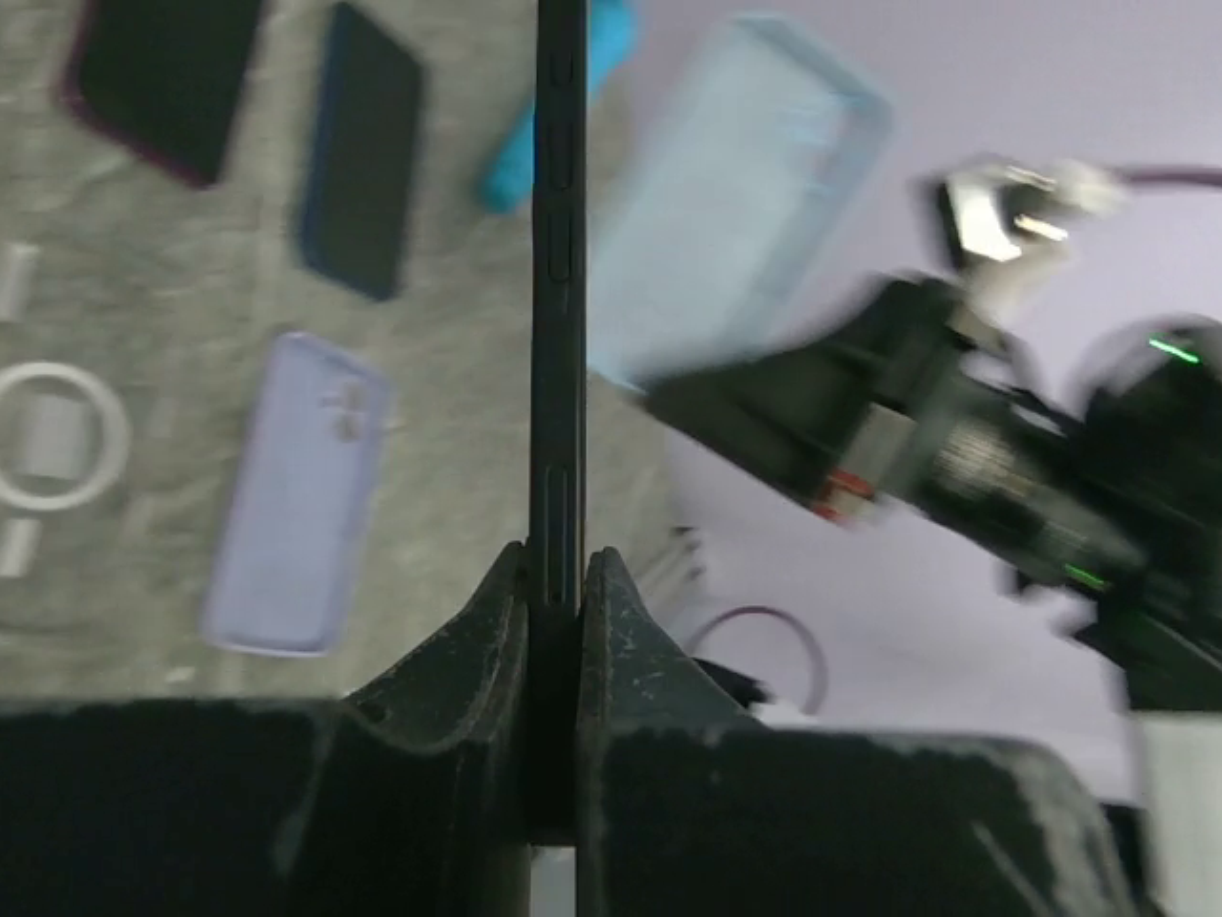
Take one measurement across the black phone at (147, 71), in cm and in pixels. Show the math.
Actual span: about 7.0 cm
Edges: (73, 52), (241, 96)
Apparent span = sqrt((241 - 73)^2 + (96 - 52)^2) = 174 px
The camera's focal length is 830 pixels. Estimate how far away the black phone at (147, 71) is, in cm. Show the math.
Distance = focal length * actual span / apparent span = 830 * 7.0 / 174 = 33.4 cm
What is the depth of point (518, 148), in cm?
53.9
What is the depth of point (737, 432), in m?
0.325
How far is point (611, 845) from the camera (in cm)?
3.2
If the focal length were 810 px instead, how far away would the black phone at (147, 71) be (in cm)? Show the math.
Distance = focal length * actual span / apparent span = 810 * 7.0 / 174 = 32.6 cm
